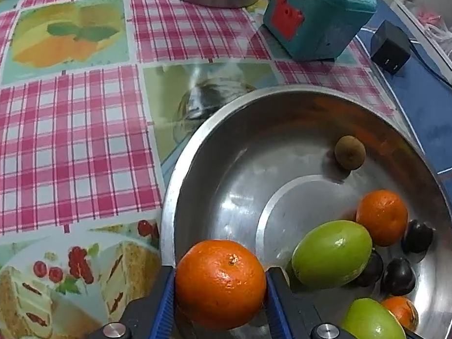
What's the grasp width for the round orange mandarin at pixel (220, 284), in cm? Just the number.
3.3
